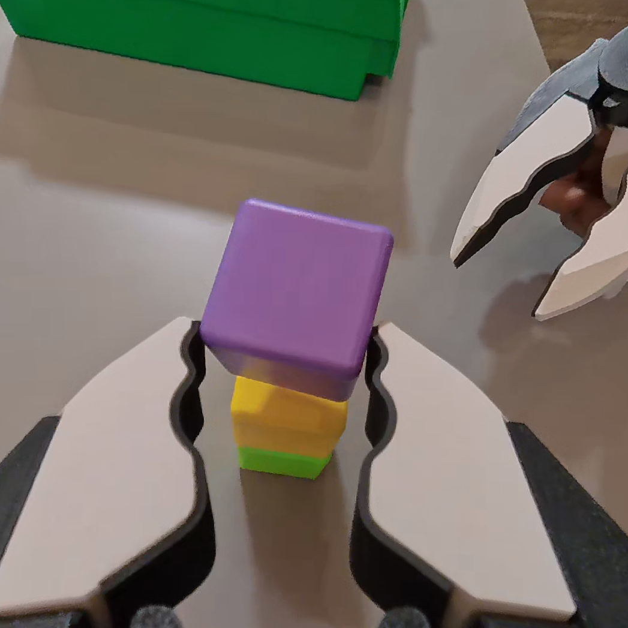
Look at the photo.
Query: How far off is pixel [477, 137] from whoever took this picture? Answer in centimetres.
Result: around 38.4 cm
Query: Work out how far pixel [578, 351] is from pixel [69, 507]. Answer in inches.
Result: around 11.8 in
